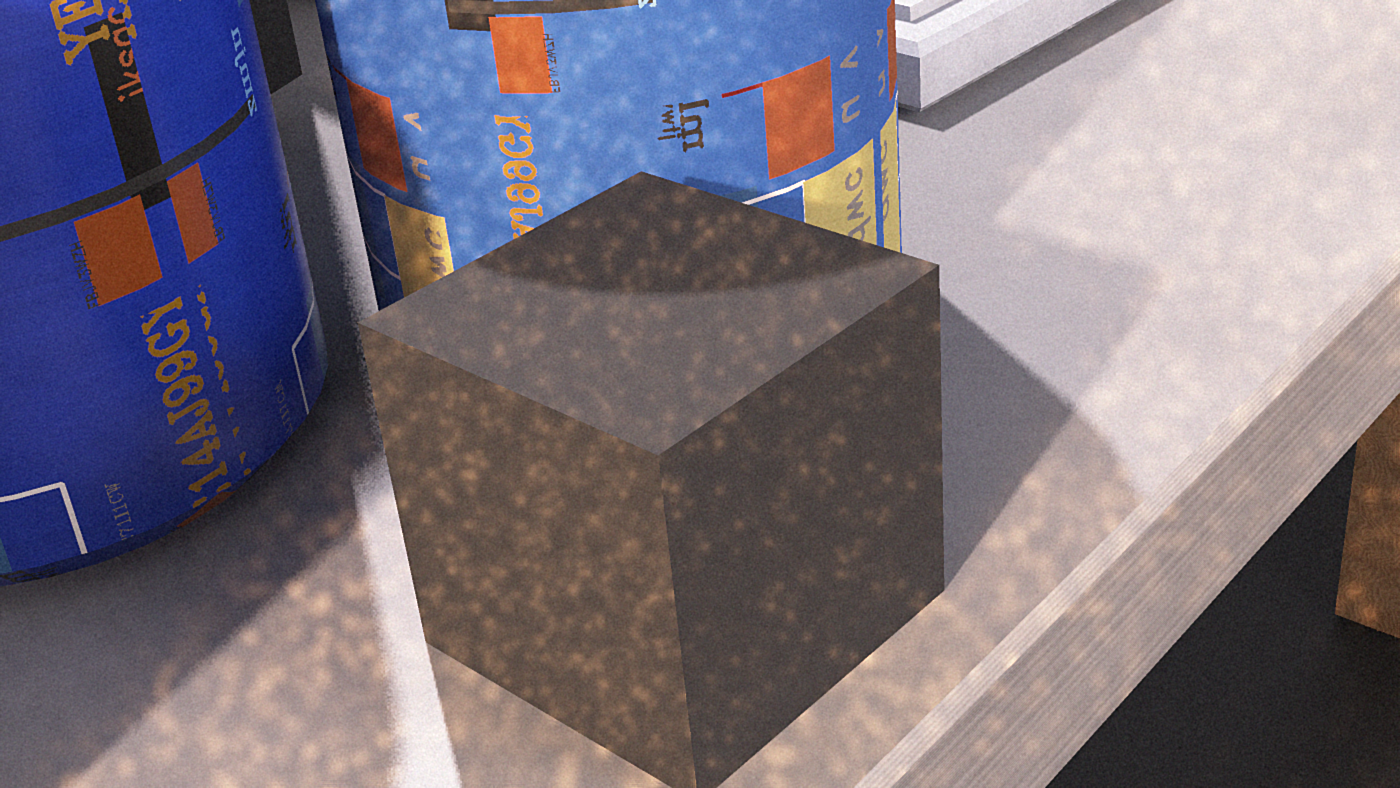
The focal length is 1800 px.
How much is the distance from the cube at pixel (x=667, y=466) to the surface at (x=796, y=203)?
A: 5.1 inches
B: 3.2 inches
B
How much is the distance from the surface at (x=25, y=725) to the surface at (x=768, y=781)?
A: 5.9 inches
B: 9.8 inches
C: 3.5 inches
C
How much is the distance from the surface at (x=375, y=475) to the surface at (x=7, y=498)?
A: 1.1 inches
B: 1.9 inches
B
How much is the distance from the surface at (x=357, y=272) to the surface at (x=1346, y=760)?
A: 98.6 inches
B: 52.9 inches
B
